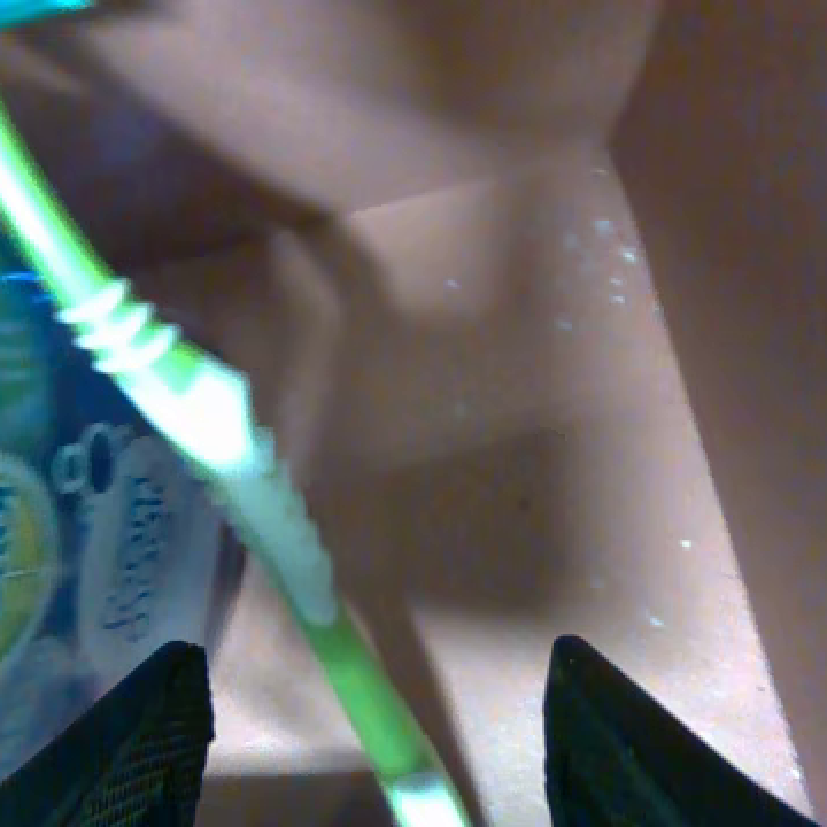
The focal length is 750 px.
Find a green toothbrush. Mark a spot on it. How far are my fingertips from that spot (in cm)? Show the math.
Where the fingertips would meet: at (350, 679), depth ~ 9.5 cm
Green toothbrush: at (184, 389), depth ~ 8.4 cm
Ahead = object depth - fingertip depth = 8.4 - 9.5 = -1.1 cm
Right of the fingertips ~ -1.9 cm
Down from the fingertips ~ -3.7 cm
Straight-line distance = sqrt(ahead**2 + right**2 + down**2) = sqrt((-1.1)**2 + (-1.9)**2 + (-3.7)**2) = 4.3 cm
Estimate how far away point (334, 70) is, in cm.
11.1
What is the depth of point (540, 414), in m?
0.15
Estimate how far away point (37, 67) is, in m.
0.10
